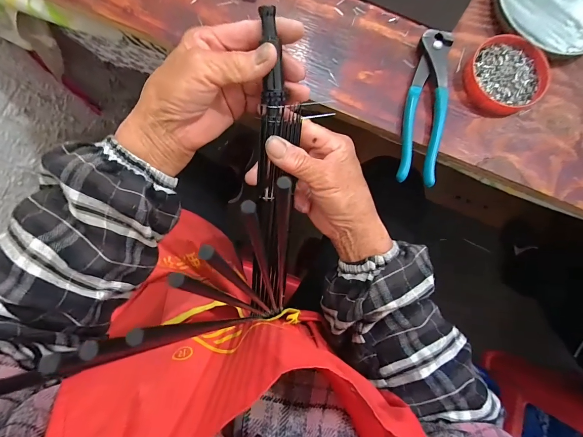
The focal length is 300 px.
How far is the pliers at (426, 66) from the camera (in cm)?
31.1
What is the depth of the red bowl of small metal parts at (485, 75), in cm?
31.5
